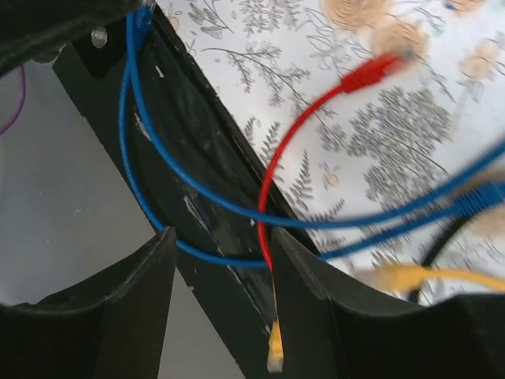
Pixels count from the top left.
Input: Splitting the photo into two halves along a vertical line through the gripper, is the red plug located at column 374, row 70 found in the left or right part?
Output: right
Input: If I want a cropped picture showing the yellow plug located at column 275, row 361 without the red plug located at column 374, row 70, should I cut from the left or right side?
Output: right
Input: Which direction in the picture, left or right, would the yellow plug located at column 275, row 361 travel if it were pushed directly away from the gripper?
Output: right
